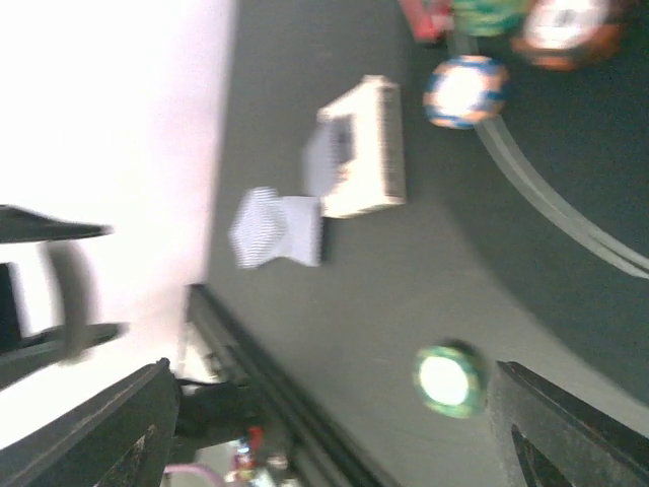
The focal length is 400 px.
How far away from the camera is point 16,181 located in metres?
0.546

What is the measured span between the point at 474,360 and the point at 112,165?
1.923 ft

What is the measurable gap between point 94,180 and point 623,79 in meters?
0.637

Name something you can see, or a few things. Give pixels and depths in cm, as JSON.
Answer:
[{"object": "green chip", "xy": [446, 380], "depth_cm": 23.1}]

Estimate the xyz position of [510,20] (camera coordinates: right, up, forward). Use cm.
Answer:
(10.1, 11.9, 20.9)

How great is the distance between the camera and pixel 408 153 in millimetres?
275

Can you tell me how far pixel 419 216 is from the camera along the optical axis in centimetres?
26.5

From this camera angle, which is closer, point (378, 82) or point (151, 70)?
point (378, 82)

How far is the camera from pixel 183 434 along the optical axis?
38.4 cm

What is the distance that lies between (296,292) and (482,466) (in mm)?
226

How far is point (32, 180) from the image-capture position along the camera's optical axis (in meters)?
0.555

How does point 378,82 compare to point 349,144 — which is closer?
point 378,82

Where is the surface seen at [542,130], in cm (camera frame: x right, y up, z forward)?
(11.1, 5.7, 19.7)

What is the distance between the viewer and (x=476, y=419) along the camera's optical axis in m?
0.224

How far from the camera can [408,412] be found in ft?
0.881

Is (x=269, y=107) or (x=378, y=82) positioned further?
(x=269, y=107)

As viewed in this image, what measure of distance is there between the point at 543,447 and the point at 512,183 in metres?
0.166

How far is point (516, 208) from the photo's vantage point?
207mm
